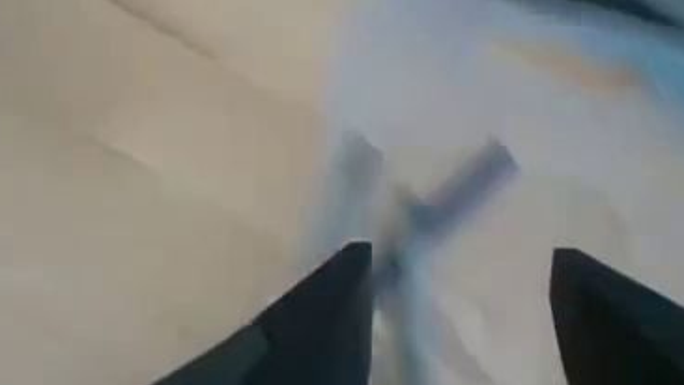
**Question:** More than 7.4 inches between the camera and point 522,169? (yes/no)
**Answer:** yes

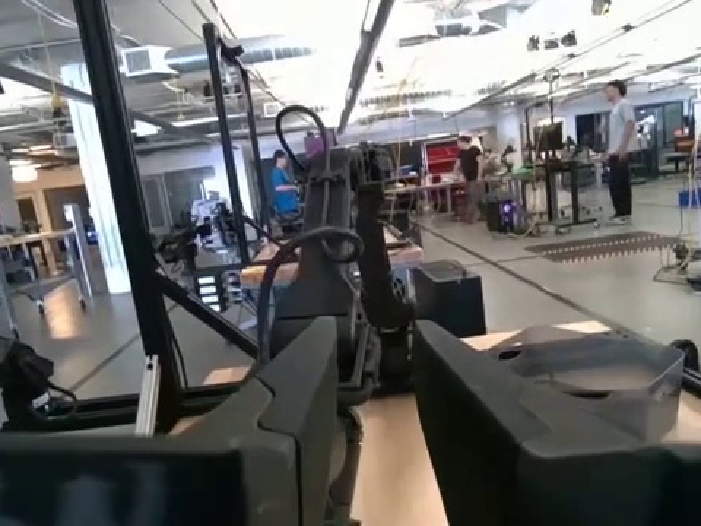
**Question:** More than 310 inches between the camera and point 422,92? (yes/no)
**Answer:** no

